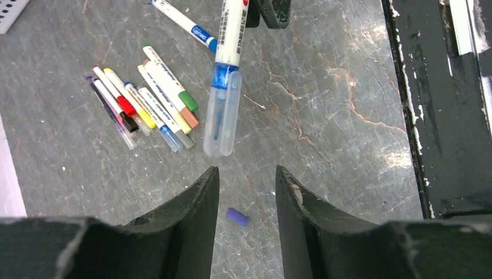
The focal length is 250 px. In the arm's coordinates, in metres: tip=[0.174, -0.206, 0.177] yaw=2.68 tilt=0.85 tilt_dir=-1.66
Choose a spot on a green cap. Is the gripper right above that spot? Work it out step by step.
Green cap: pixel (185, 97)
Where the gripper would land: (300, 141)
Error right in the image ≈ -0.154 m
Error up in the image ≈ 0.055 m
Image right, in the arm's axes = (cos(yaw), sin(yaw)) = (cos(2.68), sin(2.68)) = (-0.895, 0.445)
Image up, in the arm's axes = (-sin(yaw), cos(yaw)) = (-0.445, -0.895)
Move = error right × image right + error up × image up = -0.154 × (-0.895, 0.445) + 0.055 × (-0.445, -0.895) = (0.113, -0.118) m
Goal = tip + move = (0.174, -0.206) + (0.113, -0.118) = (0.287, -0.324) m
Distance to move = √(0.113² + (-0.118)²) = 0.163 m
Lined up (within 0.02 m)? 0.163 ≥ 0.02, so no
